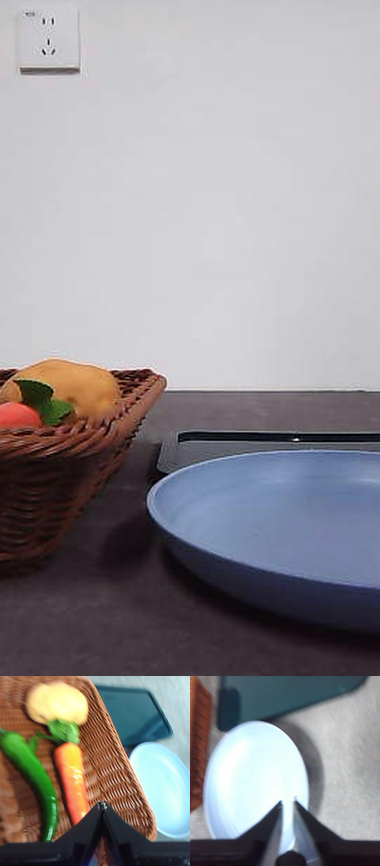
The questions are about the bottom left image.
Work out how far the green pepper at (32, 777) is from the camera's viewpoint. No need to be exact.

~23 cm

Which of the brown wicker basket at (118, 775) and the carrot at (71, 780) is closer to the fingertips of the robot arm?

the carrot

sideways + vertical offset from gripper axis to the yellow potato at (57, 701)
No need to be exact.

left 6 cm, then up 7 cm

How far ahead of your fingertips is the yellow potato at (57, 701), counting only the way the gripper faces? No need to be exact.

~15 cm

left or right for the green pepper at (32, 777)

left

